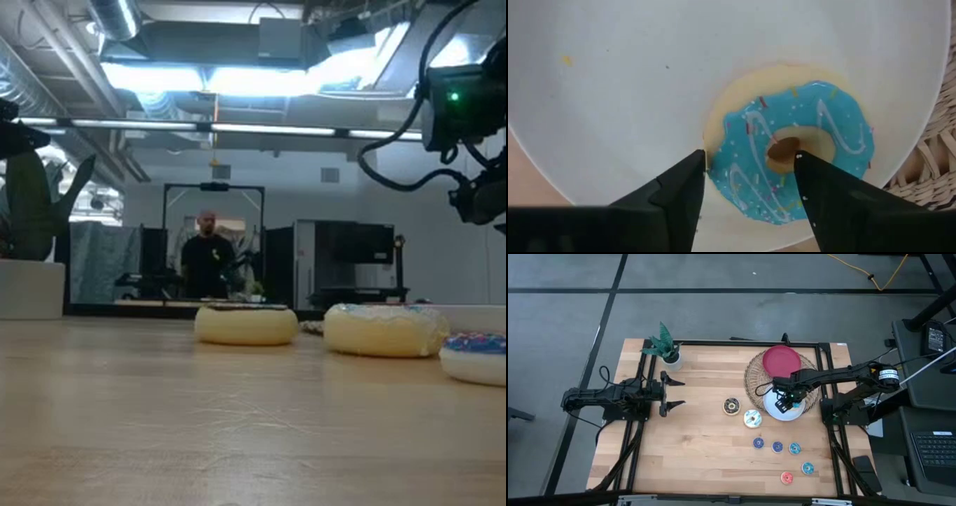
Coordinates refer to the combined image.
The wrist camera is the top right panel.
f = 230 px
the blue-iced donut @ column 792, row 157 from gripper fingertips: 19 millimeters
